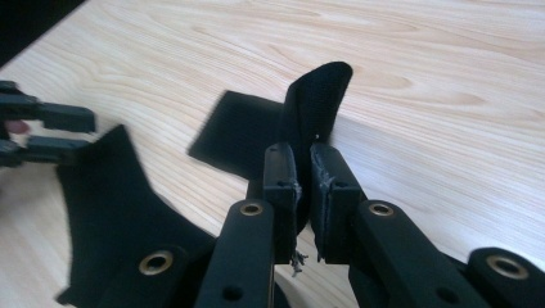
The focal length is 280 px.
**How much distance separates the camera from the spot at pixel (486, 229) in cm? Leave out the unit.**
15.8

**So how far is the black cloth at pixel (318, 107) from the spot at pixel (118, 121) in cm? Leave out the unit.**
24.1

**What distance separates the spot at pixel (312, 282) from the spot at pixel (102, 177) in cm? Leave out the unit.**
19.9

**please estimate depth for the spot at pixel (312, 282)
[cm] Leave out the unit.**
16.5

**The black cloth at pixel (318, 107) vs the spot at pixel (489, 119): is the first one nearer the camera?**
Yes.

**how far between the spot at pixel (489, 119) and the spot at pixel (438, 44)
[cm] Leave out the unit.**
8.3

